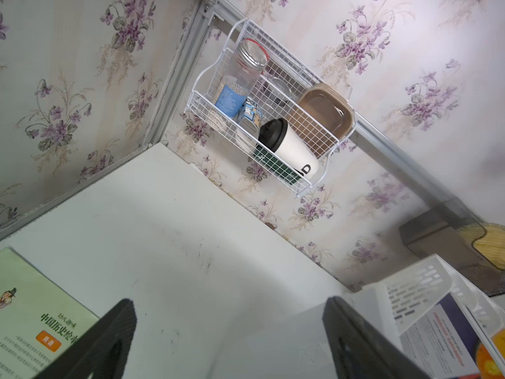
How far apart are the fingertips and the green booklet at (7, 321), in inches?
13.4 in
